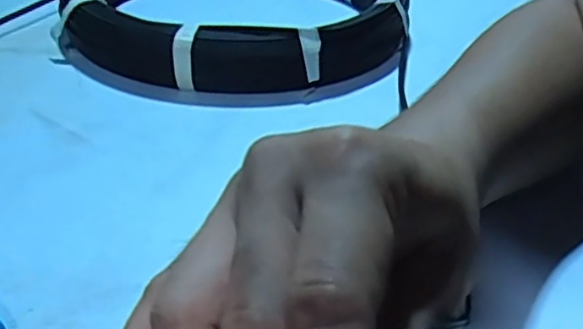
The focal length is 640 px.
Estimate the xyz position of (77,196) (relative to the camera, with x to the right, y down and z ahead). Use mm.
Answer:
(-122, 19, 366)

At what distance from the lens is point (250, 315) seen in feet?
0.516

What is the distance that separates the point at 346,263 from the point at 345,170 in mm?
27

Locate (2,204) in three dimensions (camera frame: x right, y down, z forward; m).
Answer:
(-0.157, 0.022, 0.351)

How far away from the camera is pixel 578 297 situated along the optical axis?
0.990 ft

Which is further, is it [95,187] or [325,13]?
[325,13]

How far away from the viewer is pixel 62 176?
0.382 m

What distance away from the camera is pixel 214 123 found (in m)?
0.442

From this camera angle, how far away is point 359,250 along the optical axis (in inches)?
5.96

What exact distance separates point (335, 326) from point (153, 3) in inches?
21.98

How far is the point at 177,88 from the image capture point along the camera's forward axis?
47.5 centimetres

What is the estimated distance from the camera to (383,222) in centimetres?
16.0

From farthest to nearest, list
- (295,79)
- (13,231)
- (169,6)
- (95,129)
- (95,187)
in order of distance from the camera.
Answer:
(169,6), (295,79), (95,129), (95,187), (13,231)

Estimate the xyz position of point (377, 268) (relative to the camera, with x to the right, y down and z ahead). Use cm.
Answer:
(2.1, 2.5, 15.2)

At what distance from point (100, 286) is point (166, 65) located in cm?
21.1

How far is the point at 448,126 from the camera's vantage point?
250 millimetres

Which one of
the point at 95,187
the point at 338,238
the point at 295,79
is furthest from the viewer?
the point at 295,79

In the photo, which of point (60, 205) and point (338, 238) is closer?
point (338, 238)

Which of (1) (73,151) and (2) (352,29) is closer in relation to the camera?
(1) (73,151)

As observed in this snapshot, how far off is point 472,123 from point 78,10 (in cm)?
35.1

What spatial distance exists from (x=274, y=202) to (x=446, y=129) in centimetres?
10.1

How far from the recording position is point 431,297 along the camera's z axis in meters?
0.180

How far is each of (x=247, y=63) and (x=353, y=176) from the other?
31.5 cm
